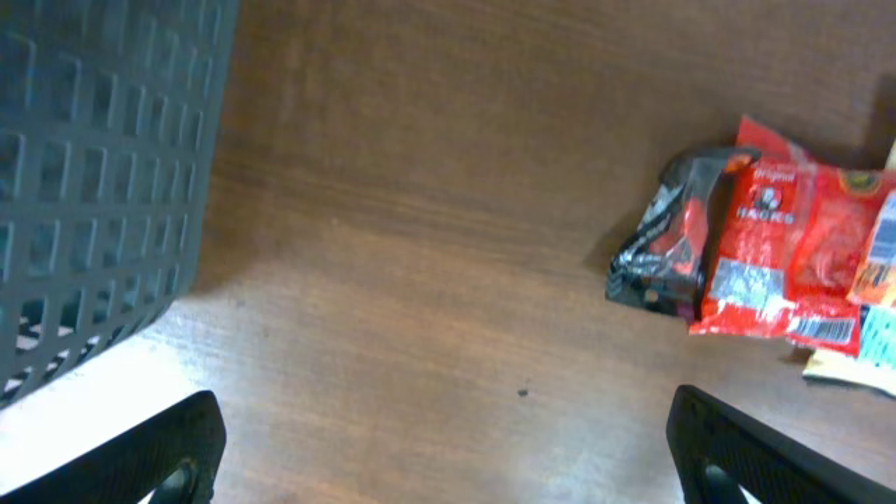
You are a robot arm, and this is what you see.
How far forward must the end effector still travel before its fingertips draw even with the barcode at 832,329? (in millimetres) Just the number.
193
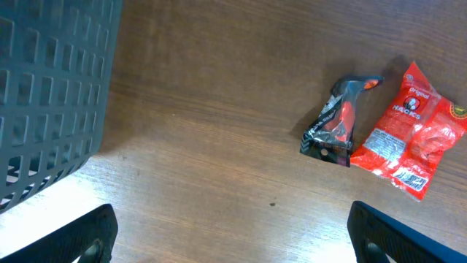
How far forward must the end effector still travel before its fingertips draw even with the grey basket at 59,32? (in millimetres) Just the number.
173
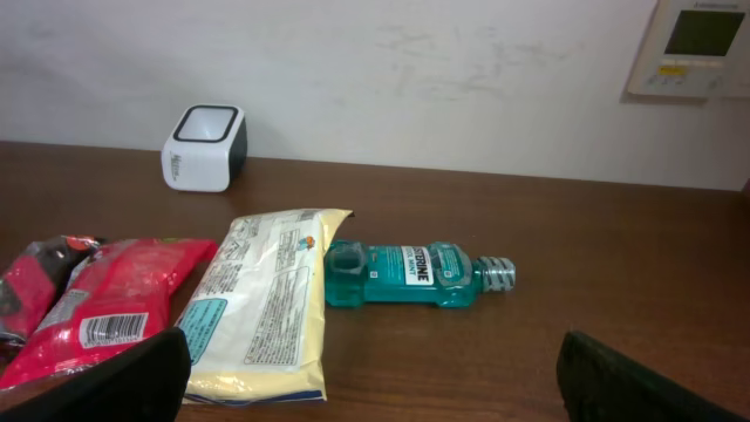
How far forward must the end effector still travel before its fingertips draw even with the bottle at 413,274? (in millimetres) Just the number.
208
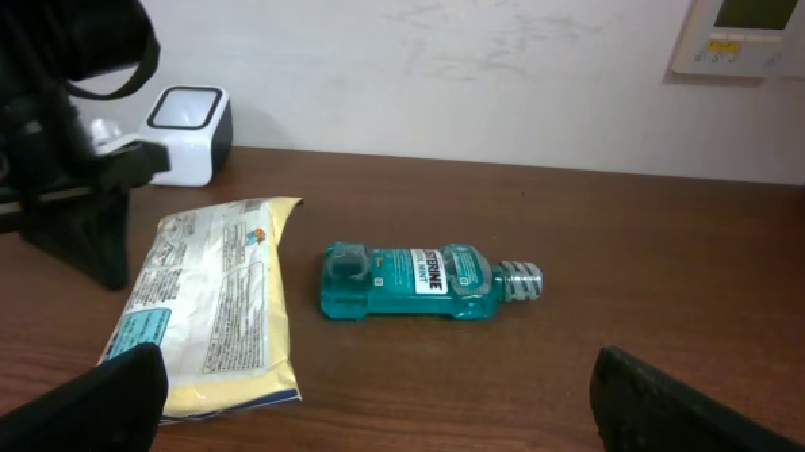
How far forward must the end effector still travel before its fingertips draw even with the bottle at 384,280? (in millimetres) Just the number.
207
